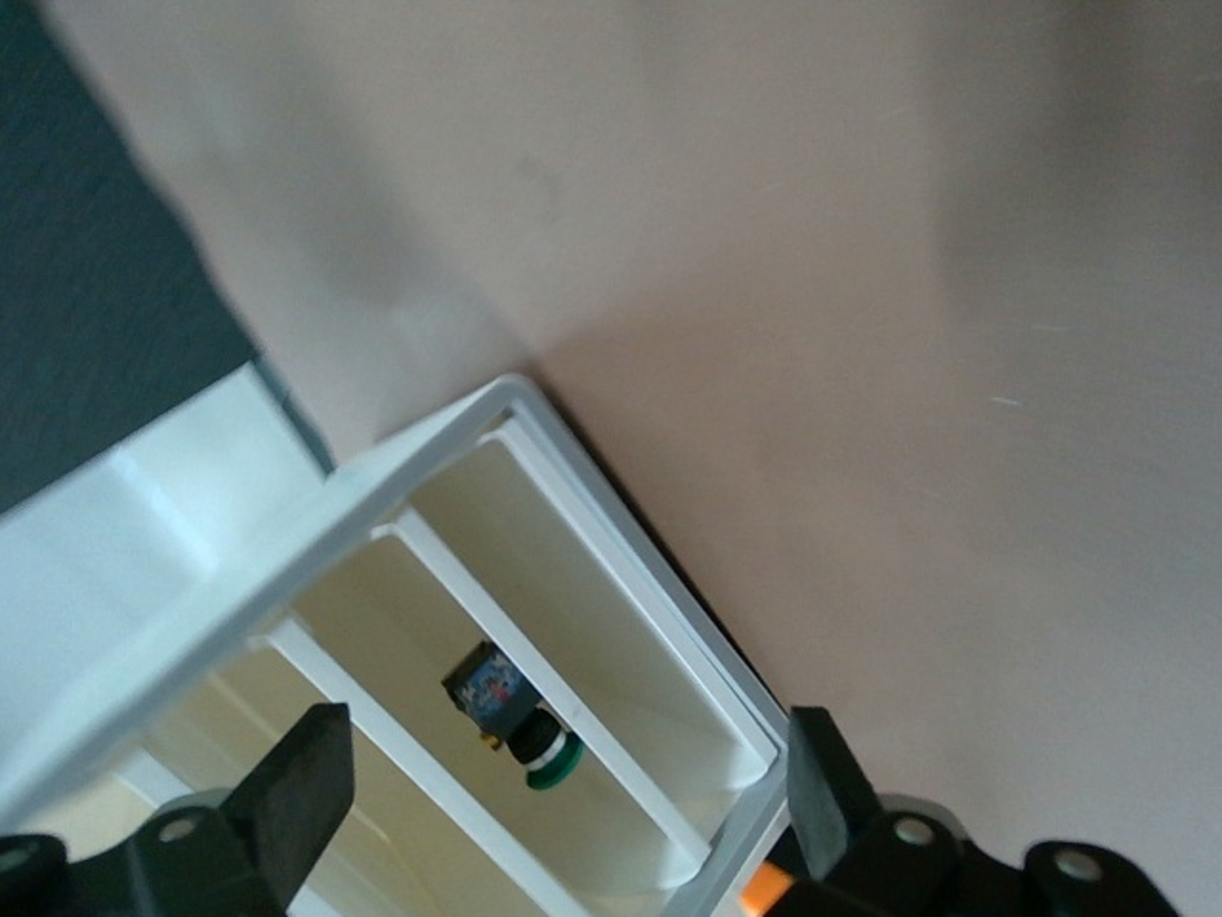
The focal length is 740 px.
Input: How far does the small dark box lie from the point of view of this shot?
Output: 37.9 cm
